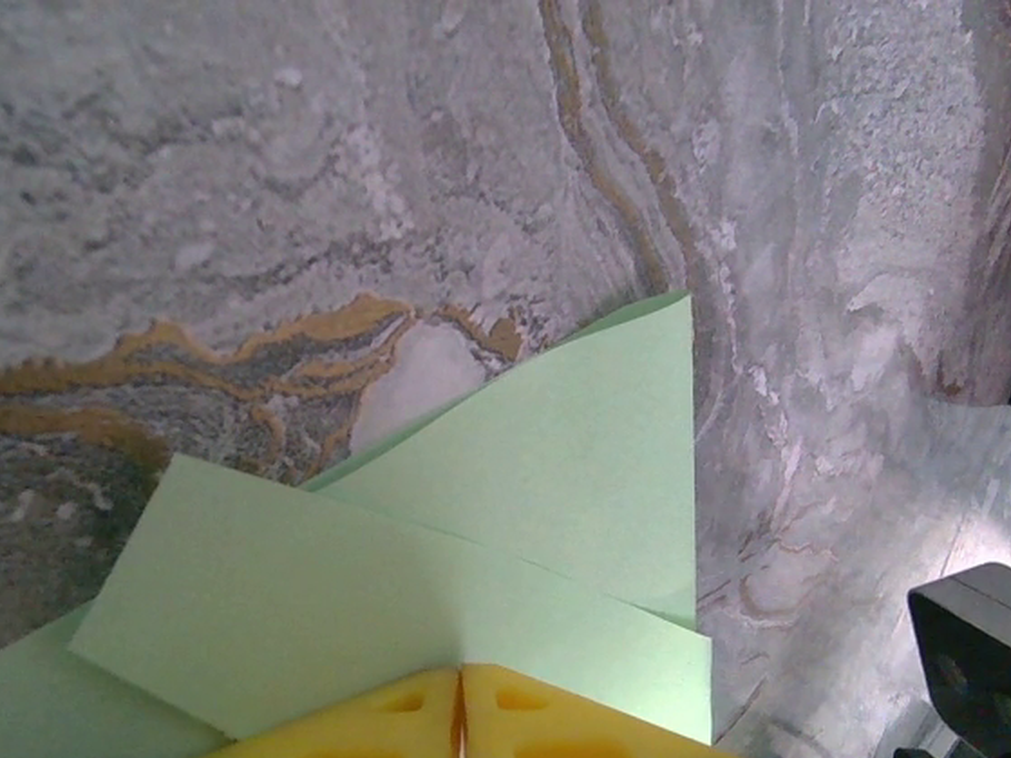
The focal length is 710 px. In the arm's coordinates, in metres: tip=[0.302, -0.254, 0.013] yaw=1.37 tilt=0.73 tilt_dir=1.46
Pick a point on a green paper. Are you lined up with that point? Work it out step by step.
Green paper: at (259, 601)
Where the gripper would land if it went straight down: (449, 699)
Gap right in the picture ≈ -0.025 m
Gap up in the picture ≈ 0.029 m
Picture right, in the arm's axes = (cos(yaw), sin(yaw)) = (cos(1.37), sin(1.37)) = (0.199, 0.980)
Picture up, in the arm's axes = (-sin(yaw), cos(yaw)) = (-0.980, 0.199)
Move = gap right * picture right + gap up * picture up = -0.025 * (0.199, 0.980) + 0.029 * (-0.980, 0.199) = (-0.033, -0.019) m
New position = tip + move = (0.302, -0.254) + (-0.033, -0.019) = (0.269, -0.273) m
Distance to move = sqrt((-0.033)^2 + (-0.019)^2) = 0.038 m
Lined up (within 0.02 m)? 0.038 >= 0.02, so no
